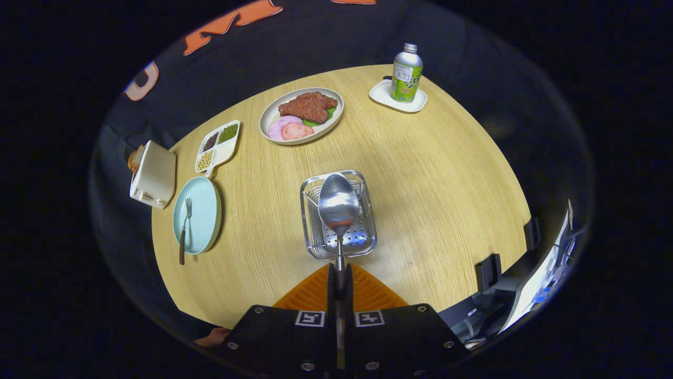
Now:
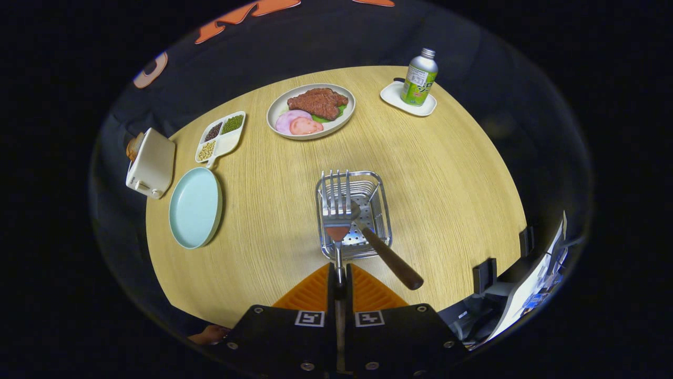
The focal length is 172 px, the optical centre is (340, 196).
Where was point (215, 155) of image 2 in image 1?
[213, 164]
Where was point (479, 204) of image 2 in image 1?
[477, 198]
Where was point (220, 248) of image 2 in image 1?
[221, 253]
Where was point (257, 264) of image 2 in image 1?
[257, 267]
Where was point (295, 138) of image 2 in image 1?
[287, 143]
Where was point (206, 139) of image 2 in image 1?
[204, 149]
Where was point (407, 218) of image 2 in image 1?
[401, 216]
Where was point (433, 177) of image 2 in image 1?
[426, 173]
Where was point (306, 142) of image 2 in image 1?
[298, 147]
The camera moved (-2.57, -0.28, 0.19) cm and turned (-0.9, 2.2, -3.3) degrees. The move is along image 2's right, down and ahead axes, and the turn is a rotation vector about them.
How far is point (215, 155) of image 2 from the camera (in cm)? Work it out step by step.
Match in image 1: (213, 164)
Lens distortion: too large to triangulate
Depth ~ 33.9 cm
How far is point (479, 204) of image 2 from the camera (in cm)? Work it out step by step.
Match in image 1: (477, 198)
Lens distortion: too large to triangulate
Depth ~ 27.7 cm
